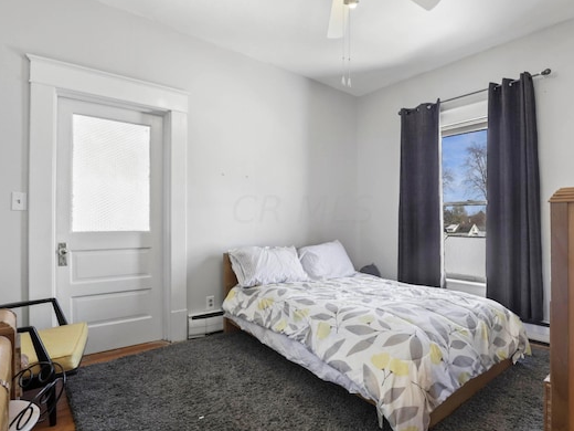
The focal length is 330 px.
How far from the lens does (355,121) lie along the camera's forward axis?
4.19m

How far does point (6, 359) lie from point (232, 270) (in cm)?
220

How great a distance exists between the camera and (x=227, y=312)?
9.41 feet

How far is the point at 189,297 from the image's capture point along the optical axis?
2.93 m

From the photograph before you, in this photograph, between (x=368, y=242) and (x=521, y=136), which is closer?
(x=521, y=136)

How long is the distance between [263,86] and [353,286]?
2.19 m

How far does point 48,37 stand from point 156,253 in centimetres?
175

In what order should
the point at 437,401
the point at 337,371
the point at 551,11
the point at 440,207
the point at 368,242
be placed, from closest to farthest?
the point at 437,401, the point at 337,371, the point at 551,11, the point at 440,207, the point at 368,242

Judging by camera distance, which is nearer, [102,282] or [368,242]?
[102,282]

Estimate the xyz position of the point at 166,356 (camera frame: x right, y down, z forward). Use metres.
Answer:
(-0.89, 1.04, 2.49)

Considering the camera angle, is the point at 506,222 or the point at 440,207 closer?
the point at 506,222

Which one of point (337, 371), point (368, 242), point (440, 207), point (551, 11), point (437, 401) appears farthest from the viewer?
point (368, 242)

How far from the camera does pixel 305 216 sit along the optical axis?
3.70 metres

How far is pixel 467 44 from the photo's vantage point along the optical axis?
112 inches

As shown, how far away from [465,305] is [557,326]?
133 centimetres

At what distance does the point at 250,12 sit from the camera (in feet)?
8.29

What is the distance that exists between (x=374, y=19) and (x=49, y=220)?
283 centimetres

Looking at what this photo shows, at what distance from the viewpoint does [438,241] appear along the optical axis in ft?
10.7

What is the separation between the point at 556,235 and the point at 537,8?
250cm

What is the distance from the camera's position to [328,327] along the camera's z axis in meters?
1.89

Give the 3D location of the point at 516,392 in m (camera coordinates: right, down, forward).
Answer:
(1.35, 1.04, 1.87)

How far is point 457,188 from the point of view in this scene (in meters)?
3.23

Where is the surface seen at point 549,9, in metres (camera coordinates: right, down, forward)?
(1.98, -1.56, 2.34)
